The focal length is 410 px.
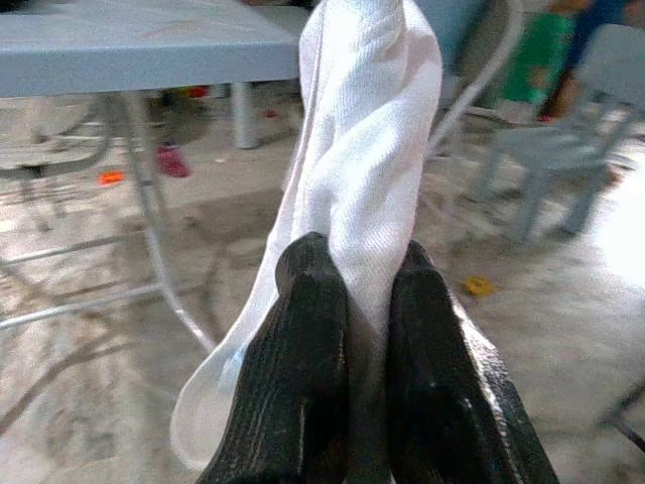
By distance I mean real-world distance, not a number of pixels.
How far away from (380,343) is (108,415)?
972 millimetres

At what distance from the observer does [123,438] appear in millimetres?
824

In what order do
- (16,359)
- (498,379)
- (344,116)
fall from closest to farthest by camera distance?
(498,379)
(344,116)
(16,359)

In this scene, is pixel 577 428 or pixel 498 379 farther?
pixel 577 428

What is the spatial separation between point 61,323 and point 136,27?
824 millimetres

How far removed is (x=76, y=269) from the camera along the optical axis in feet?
3.774

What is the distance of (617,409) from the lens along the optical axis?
877 millimetres

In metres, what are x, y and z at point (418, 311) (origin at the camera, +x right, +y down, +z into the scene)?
(0.015, 0.011, 0.064)

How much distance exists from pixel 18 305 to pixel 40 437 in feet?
1.250

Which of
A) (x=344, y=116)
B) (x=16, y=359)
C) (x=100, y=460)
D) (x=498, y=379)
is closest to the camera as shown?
(x=498, y=379)

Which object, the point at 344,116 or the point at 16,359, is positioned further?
the point at 16,359

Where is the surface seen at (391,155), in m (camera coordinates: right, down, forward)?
(0.013, -0.015, 0.077)

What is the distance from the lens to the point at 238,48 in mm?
455

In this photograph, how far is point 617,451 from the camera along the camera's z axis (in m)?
0.853

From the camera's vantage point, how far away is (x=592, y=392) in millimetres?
938

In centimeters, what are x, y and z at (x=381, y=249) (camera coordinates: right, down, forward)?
(1.0, 0.2, 7.2)

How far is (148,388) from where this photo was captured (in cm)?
89.9

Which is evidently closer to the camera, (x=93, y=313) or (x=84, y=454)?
(x=84, y=454)

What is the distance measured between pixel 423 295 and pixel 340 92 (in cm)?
4.6

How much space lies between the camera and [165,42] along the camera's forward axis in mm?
430

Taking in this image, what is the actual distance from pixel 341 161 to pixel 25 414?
105.6cm

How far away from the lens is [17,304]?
1045 millimetres
